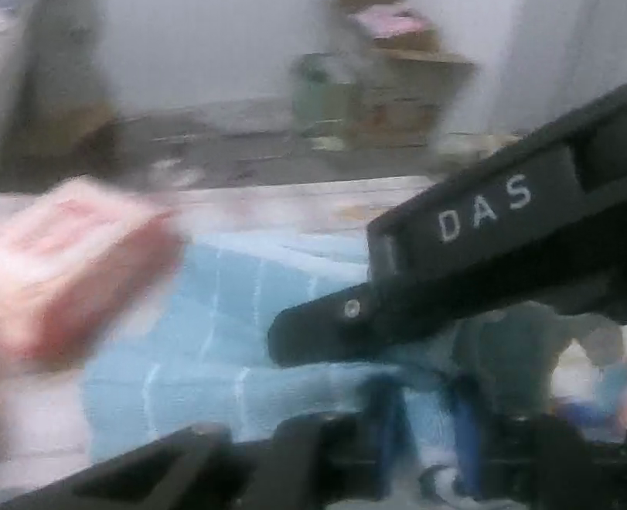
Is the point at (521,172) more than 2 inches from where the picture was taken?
Yep.
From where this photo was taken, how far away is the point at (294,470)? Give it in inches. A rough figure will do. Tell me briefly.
The distance between the lens and the point at (294,470) is 3 inches.
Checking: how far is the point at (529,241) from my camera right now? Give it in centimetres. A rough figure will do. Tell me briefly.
The distance between the lens and the point at (529,241) is 10 centimetres.
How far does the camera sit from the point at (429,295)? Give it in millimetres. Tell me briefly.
The point at (429,295) appears at a camera distance of 114 millimetres.
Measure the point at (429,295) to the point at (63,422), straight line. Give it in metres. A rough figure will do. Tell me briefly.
The 3D distance between the point at (429,295) and the point at (63,422) comes to 0.32 metres.
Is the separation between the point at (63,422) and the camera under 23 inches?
Yep.
